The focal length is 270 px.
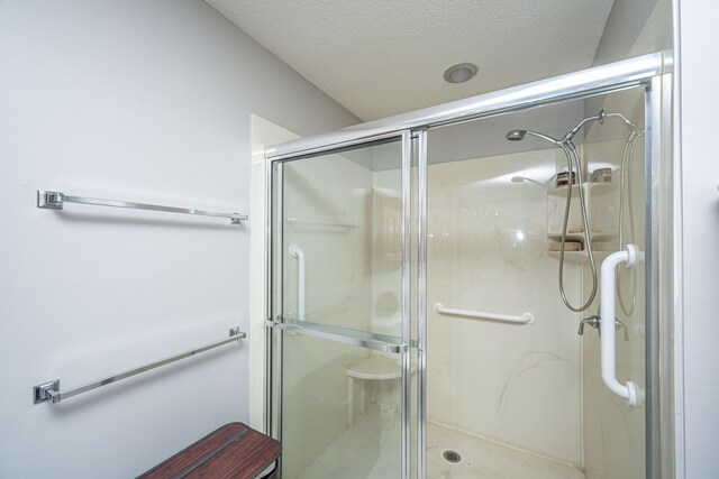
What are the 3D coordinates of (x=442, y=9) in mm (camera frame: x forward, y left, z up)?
(1056, -321, 896)

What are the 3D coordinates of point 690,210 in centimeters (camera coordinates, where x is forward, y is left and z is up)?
(58, -71, 6)

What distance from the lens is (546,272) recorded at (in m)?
1.67

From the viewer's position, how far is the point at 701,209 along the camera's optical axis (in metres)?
0.57

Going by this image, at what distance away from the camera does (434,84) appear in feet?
5.19

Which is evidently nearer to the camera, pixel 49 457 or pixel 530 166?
pixel 49 457

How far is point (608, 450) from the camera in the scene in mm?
1086

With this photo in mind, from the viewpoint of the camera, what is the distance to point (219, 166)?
1108 mm

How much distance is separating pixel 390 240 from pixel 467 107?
21.2 inches

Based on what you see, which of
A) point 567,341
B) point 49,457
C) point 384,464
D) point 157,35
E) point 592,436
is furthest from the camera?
point 567,341

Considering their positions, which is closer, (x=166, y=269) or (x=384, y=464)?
(x=166, y=269)

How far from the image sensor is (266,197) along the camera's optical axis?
1.30 meters

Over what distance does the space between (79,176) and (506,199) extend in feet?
6.56

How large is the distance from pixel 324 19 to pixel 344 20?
83mm

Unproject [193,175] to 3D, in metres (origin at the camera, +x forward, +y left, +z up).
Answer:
(1.02, 0.62, 0.24)

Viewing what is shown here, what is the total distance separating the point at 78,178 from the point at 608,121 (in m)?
1.79

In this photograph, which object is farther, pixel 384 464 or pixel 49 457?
pixel 384 464

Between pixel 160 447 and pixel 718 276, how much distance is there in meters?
1.58

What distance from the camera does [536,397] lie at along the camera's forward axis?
170 centimetres

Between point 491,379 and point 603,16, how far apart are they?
6.50ft

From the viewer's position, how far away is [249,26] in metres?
1.17

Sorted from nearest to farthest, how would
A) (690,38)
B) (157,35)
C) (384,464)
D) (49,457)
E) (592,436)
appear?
(690,38), (49,457), (157,35), (384,464), (592,436)

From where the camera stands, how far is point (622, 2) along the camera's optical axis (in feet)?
3.12
